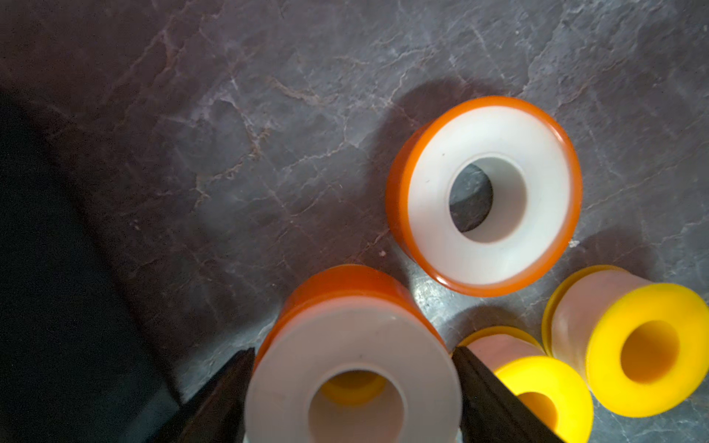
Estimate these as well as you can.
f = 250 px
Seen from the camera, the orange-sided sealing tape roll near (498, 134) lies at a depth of 9.1 cm.
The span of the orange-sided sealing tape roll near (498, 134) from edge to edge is 6.9 cm.
